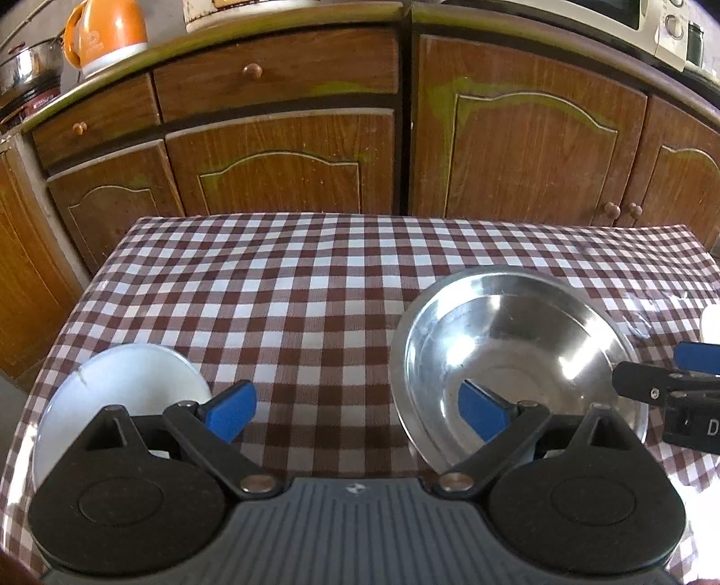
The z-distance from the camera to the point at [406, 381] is 6.6 inches.
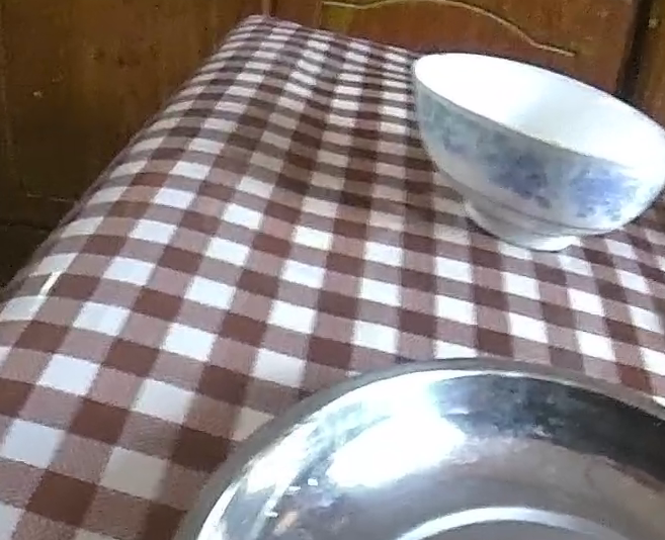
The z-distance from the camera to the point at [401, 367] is 8.5 inches.
